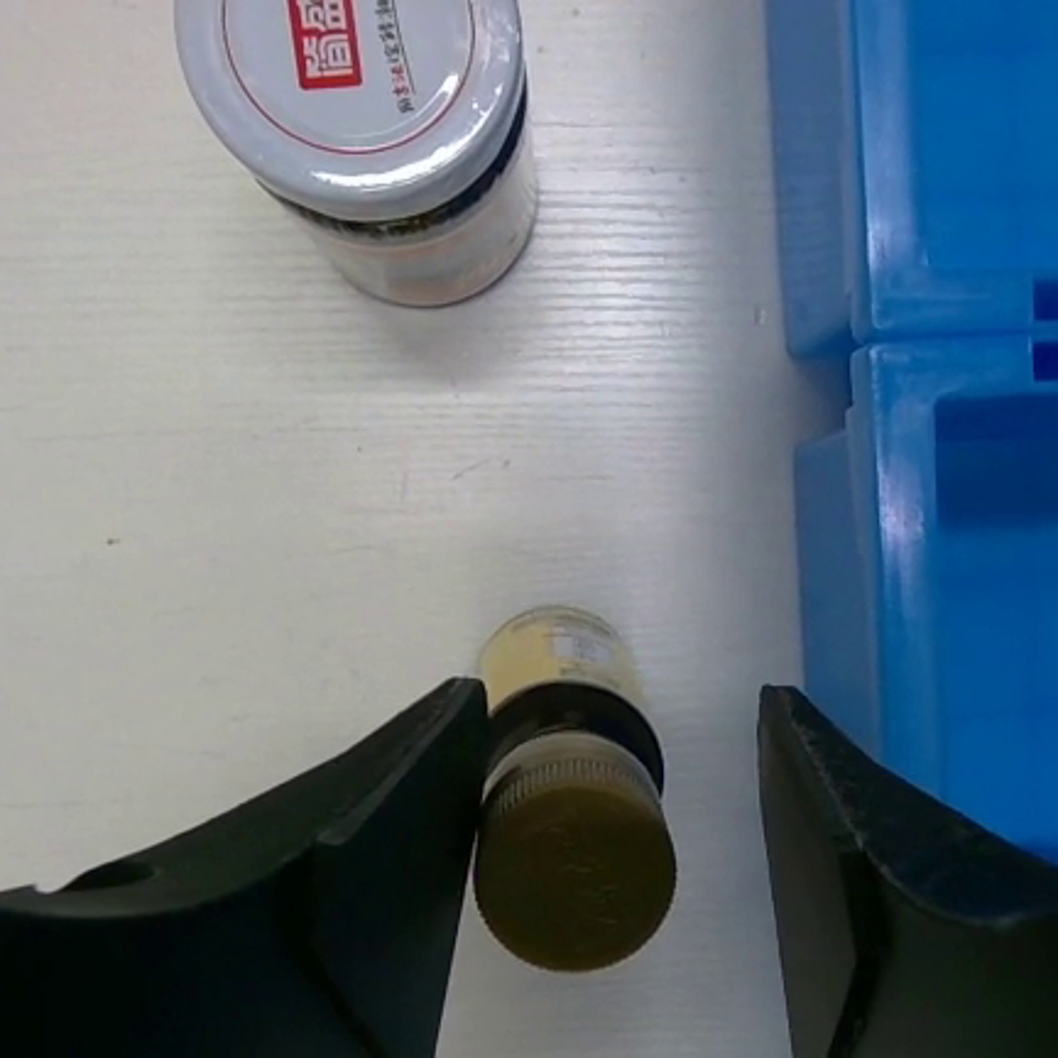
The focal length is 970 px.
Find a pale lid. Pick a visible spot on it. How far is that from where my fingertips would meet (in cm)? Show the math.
Where the fingertips would meet: pixel (617, 705), depth ≈ 14.9 cm
Pale lid: pixel (368, 108), depth ≈ 17.3 cm
Forward = object depth − fingertip depth = 17.3 − 14.9 = 2.4 cm
Right of the fingertips ≈ -4.6 cm
Down from the fingertips ≈ -10.5 cm
Straight-line distance = √(forward² + right² + down²) = √(2.4² + (-4.6)² + (-10.5)²) = 11.7 cm
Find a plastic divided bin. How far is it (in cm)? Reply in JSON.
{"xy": [1000, 165], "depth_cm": 27.7}
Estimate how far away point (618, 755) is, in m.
0.137
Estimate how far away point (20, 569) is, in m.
0.265
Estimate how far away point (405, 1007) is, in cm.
10.6
